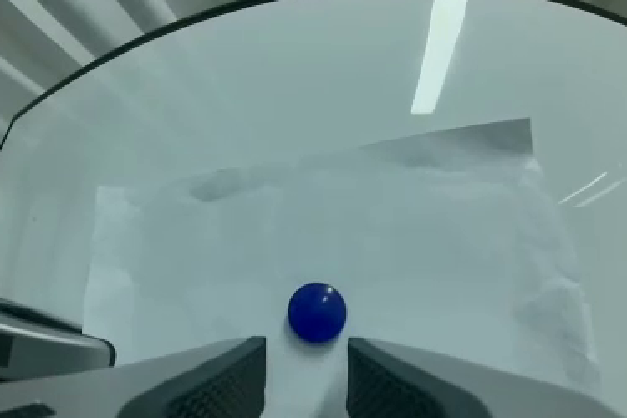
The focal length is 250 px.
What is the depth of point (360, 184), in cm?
13.8
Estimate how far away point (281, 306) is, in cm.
12.6
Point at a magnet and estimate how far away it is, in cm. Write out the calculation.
Location: (316, 311)
Opposite edges: (316, 283), (316, 345)
Size in pixels = 345 − 283 = 62 px
Actual size ≈ 3.0 cm
Distance = focal length × actual size ÷ size in pixels = 250 × 3.0 ÷ 62 = 12.1 cm
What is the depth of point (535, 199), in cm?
11.1
